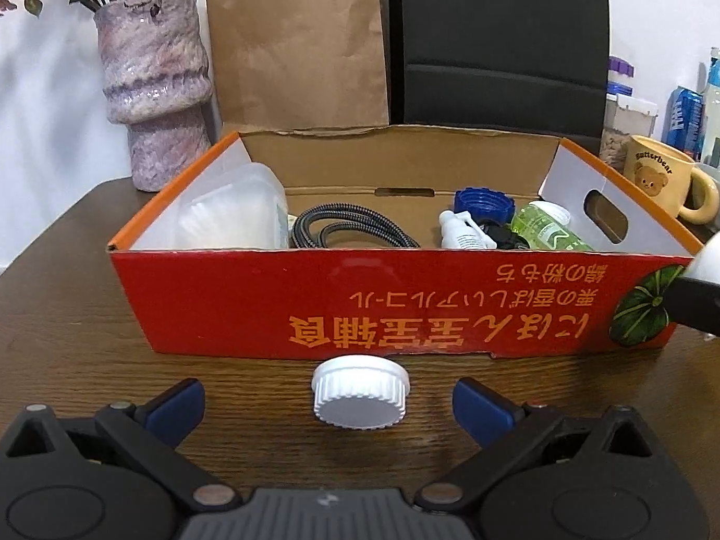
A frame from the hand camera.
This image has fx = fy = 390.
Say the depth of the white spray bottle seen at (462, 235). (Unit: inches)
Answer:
9.6 in
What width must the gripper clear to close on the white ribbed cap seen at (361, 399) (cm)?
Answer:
3.8 cm
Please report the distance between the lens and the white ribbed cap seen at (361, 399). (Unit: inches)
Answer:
5.6 in
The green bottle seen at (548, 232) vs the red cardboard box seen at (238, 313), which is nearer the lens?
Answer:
the red cardboard box
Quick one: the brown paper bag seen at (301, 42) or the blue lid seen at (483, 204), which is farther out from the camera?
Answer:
the brown paper bag
